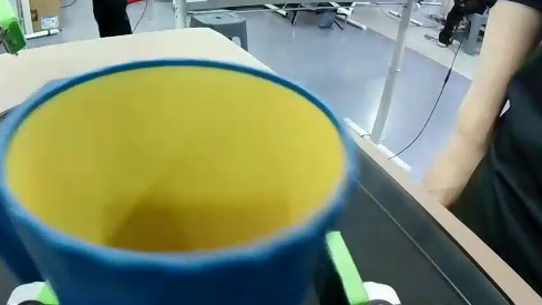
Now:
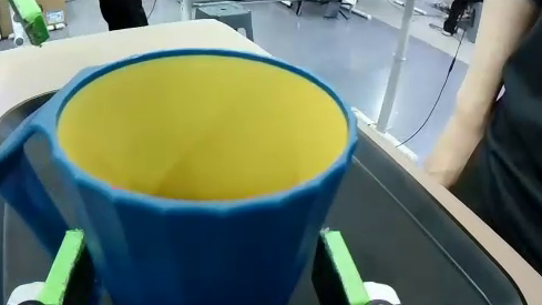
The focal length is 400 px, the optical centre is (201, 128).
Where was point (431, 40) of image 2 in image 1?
[426, 51]
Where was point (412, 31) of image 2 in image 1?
[408, 42]
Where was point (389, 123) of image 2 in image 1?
[383, 134]
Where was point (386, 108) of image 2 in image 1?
[380, 118]
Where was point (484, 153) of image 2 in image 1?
[488, 173]
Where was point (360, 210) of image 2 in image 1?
[356, 231]
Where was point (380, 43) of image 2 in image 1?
[375, 54]
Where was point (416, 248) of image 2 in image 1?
[414, 272]
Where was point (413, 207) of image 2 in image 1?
[412, 228]
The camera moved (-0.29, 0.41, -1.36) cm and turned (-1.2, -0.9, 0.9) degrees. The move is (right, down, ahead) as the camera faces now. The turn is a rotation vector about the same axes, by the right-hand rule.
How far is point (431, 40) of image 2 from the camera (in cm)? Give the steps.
Same point in image 1: (426, 51)
Lens distortion: too large to triangulate
Estimated depth ≈ 309.2 cm
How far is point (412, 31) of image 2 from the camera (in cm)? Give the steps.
Same point in image 1: (408, 42)
Lens distortion: too large to triangulate
Estimated depth ≈ 325.9 cm
